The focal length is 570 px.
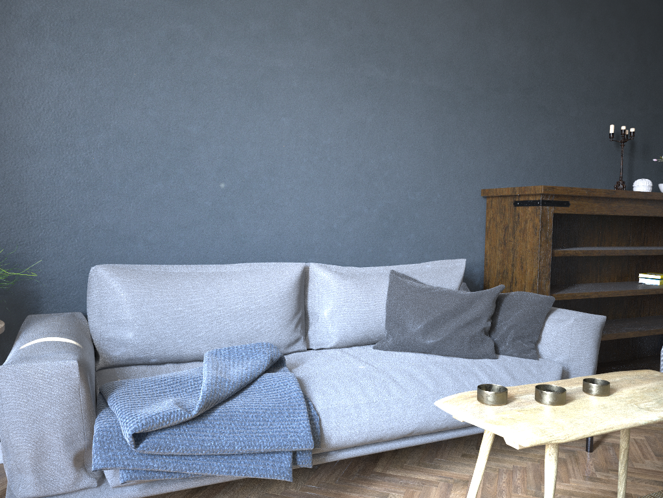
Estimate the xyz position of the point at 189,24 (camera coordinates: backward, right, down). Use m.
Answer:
(-2.49, -0.62, -1.01)

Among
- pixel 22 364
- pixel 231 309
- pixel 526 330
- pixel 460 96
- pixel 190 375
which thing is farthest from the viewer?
pixel 460 96

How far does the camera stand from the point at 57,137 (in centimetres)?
229

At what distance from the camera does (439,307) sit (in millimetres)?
2404

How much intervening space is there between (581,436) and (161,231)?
1869mm

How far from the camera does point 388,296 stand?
2.52 m

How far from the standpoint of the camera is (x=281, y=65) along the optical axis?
2684mm

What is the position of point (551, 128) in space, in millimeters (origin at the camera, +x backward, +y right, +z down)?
(-3466, 1327, -781)

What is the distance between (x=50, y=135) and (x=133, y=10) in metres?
0.63

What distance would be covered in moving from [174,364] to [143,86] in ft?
3.83

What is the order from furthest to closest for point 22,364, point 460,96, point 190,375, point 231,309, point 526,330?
point 460,96
point 526,330
point 231,309
point 190,375
point 22,364

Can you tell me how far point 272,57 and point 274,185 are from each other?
0.59m

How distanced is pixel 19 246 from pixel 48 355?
859 mm

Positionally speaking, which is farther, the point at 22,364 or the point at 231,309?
the point at 231,309

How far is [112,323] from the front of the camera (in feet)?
6.88

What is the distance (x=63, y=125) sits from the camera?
2.30 metres

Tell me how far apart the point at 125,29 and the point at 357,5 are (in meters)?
1.12

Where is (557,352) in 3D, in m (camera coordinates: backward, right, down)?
(-2.44, 0.96, 0.40)

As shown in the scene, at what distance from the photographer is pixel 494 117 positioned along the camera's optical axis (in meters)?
3.27

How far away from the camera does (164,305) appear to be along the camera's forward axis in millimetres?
2135

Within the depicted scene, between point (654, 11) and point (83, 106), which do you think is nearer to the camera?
point (83, 106)

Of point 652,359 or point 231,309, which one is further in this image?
point 652,359

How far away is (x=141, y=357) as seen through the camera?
211 cm
